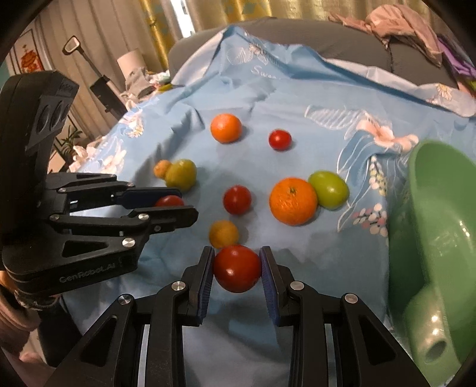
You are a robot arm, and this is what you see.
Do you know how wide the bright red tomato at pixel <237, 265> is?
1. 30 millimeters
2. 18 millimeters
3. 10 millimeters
1
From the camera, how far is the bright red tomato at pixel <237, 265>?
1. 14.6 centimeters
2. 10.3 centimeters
2
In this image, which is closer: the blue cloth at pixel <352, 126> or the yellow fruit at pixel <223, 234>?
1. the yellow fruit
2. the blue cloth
1
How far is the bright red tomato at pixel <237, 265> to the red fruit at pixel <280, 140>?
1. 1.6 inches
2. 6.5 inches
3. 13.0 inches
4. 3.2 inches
2
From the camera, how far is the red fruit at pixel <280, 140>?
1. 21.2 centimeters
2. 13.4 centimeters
1
